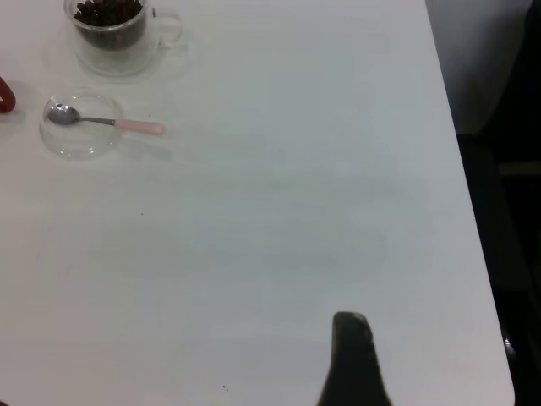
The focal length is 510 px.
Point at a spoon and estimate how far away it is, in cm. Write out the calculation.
Pixel: (62, 114)
Opposite edges: (49, 112), (160, 134)
Span in pixels = √((160 − 49)² + (134 − 112)²) = 113 px
Actual span ≈ 12.3 cm
Depth = focal length × actual span ÷ span in pixels = 510 × 12.3 ÷ 113 = 55.5 cm
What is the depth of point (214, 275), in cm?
48.4
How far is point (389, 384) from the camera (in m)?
0.445
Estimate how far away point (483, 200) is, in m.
0.860
